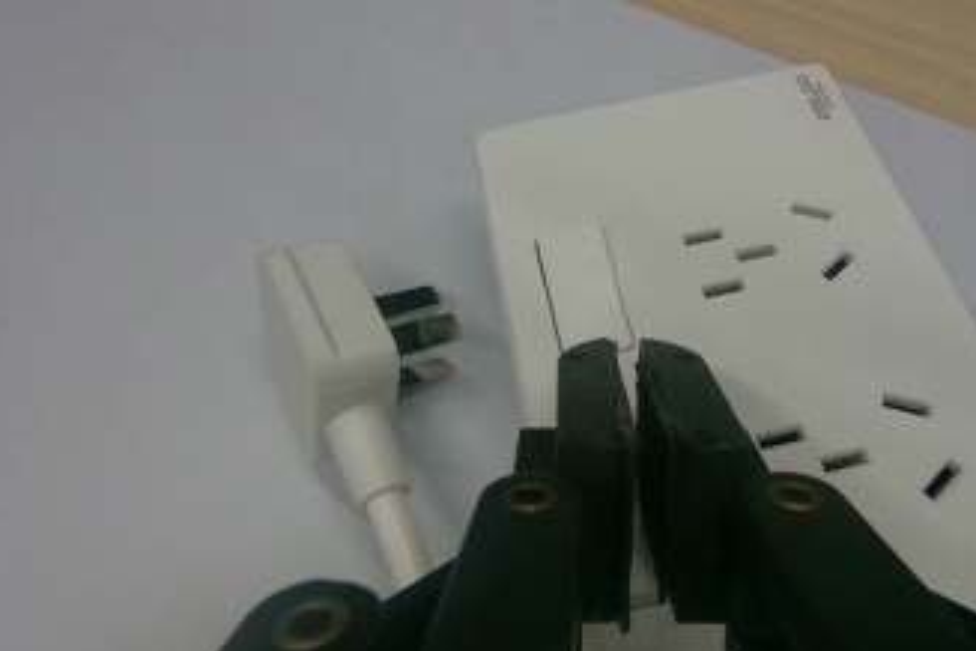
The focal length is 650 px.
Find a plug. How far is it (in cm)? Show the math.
Pixel: (335, 347)
Endpoints: (353, 260), (386, 560)
Span in the image = sqrt((386 - 353)^2 + (560 - 260)^2) = 302 px
Actual span ≈ 5.6 cm
Distance from the camera = focal length * actual span / span in the image = 650 * 5.6 / 302 = 12.1 cm
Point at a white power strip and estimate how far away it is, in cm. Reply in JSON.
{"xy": [702, 225], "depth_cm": 13.3}
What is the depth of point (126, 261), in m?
0.168
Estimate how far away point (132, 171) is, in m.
0.183
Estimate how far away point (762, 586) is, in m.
0.064
